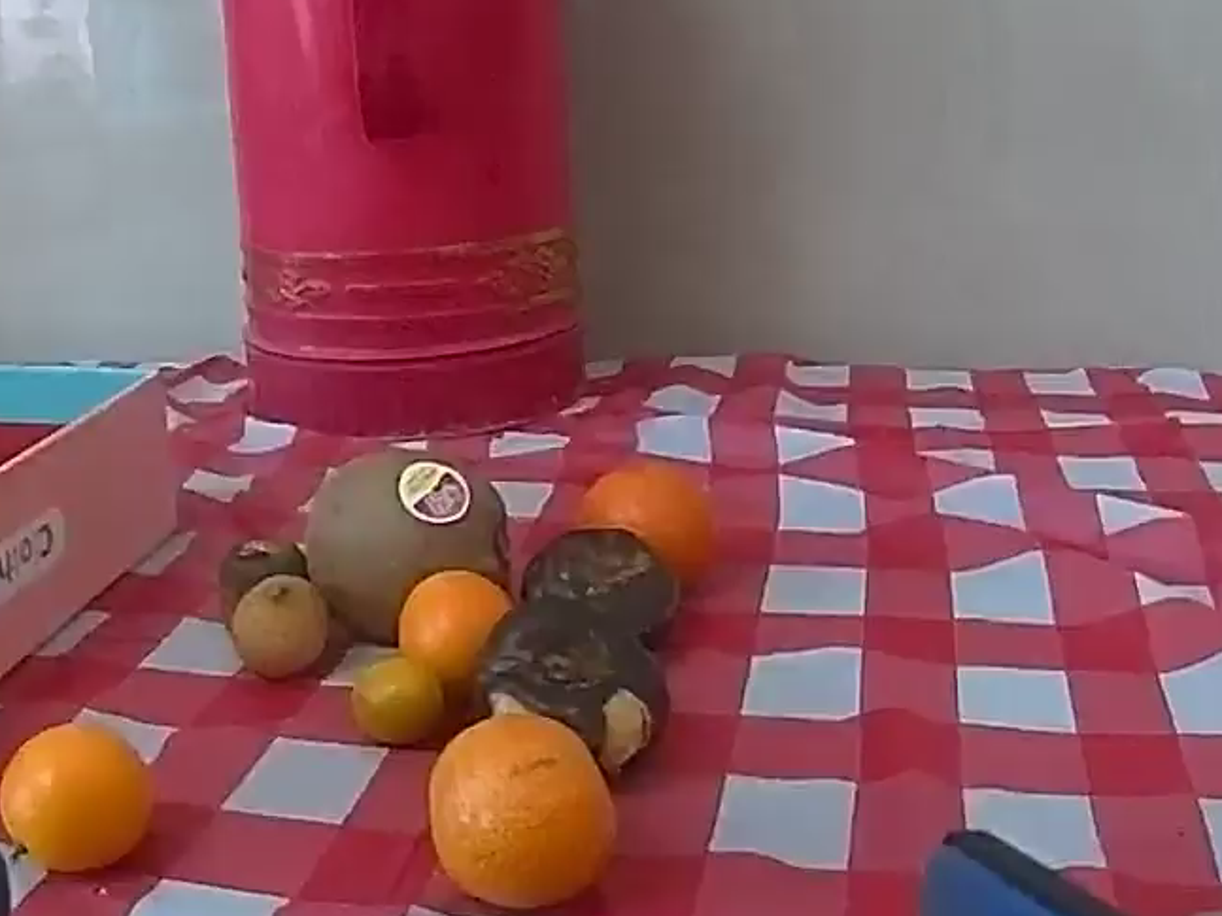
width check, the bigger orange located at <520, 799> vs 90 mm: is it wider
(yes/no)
no

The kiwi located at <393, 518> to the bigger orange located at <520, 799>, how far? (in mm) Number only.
152

